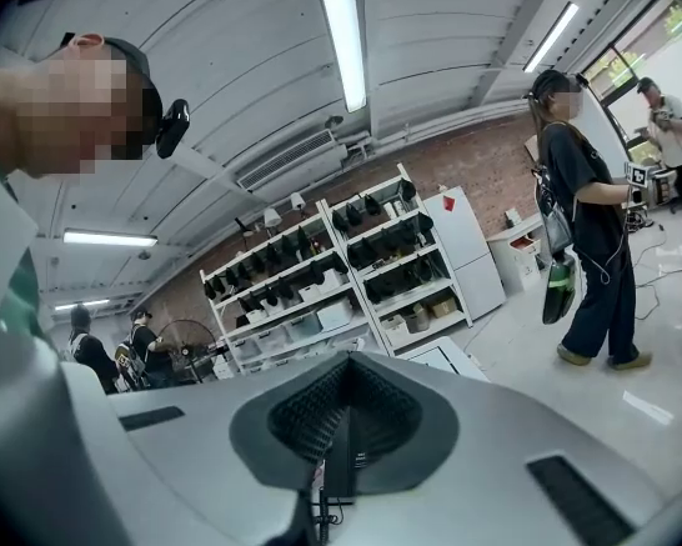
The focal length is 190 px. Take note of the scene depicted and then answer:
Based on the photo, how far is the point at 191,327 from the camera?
3.320 m

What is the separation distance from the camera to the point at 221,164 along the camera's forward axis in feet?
6.165

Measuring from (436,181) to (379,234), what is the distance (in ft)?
4.606

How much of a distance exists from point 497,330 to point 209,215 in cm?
430.2

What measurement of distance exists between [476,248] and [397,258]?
915 mm

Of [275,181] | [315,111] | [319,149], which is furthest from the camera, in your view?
[275,181]

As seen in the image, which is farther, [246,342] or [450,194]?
[246,342]

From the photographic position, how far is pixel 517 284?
1.880 meters

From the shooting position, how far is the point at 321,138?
1854 millimetres

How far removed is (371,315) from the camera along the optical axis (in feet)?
6.639

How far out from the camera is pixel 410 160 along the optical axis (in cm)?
242.1

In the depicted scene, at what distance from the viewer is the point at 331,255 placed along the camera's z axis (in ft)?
6.769

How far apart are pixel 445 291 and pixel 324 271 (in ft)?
4.949

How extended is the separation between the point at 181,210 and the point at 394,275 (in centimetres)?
310.7

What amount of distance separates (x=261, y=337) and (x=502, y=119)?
16.988 ft

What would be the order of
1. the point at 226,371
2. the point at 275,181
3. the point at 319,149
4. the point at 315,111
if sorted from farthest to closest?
the point at 226,371, the point at 275,181, the point at 319,149, the point at 315,111

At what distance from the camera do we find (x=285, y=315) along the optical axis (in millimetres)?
2487

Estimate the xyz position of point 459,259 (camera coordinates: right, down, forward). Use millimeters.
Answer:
(1301, -141, 1857)

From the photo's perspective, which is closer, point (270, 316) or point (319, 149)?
point (319, 149)

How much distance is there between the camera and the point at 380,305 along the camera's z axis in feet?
6.870

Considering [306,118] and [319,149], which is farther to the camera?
[319,149]

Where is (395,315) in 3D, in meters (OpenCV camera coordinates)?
(0.676, 0.537, 2.279)

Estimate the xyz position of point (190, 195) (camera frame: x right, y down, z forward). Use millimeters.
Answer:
(-1987, -983, 1991)
